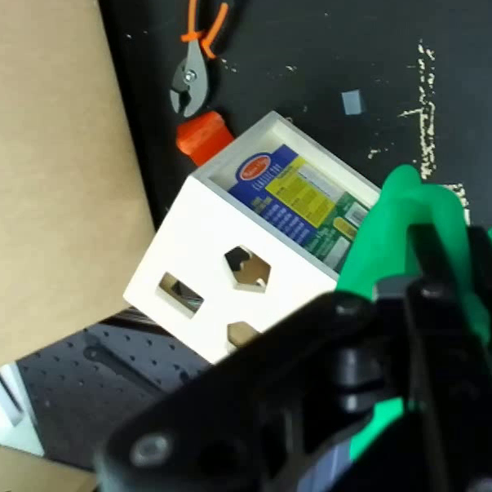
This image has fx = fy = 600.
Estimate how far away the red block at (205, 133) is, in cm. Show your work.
Actual span ≈ 4.9 cm
Edges: (181, 152), (223, 120)
Span in pixels = √((223 − 181)² + (152 − 120)²) = 53 px
Distance = focal length × actual span / span in pixels = 600 × 4.9 / 53 = 55.5 cm
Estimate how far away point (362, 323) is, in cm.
11.6
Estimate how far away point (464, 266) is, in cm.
15.4
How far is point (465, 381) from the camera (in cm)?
9.2
